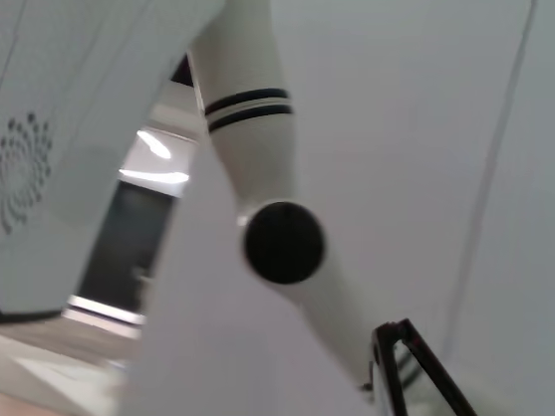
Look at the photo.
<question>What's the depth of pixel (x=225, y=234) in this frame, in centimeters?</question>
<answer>~73.3 cm.</answer>
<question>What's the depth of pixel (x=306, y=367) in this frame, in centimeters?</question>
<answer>~70.6 cm.</answer>
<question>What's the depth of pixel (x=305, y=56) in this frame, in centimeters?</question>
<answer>~80.1 cm.</answer>
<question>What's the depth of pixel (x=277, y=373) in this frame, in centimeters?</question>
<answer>~70.7 cm.</answer>
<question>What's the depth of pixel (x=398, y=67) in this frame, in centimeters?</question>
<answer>~79.9 cm.</answer>
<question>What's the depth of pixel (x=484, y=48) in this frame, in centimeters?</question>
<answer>~80.4 cm.</answer>
